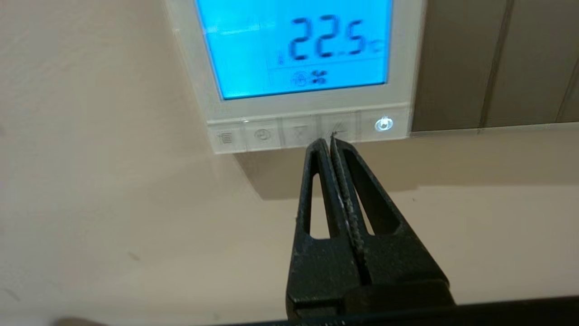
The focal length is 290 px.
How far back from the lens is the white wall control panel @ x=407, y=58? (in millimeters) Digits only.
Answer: 108
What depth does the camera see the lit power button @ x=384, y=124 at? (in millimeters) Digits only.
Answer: 123
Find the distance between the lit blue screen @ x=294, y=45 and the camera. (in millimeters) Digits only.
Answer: 107
